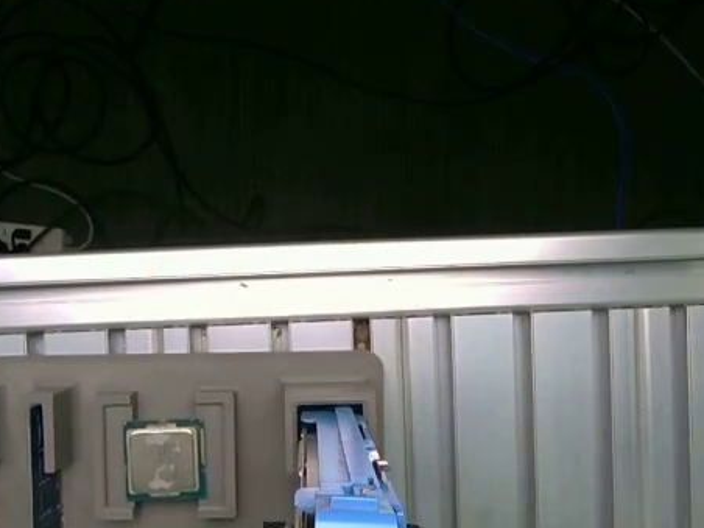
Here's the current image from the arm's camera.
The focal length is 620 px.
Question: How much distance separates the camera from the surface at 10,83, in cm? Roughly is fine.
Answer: 112 cm or so.

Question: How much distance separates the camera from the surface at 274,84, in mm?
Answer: That's 1147 mm.

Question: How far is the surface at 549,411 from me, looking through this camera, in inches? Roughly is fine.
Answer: About 12 in.

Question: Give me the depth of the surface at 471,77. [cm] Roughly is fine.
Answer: 118 cm.

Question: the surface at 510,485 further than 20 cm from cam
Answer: yes

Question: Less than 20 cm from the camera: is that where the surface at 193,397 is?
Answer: no

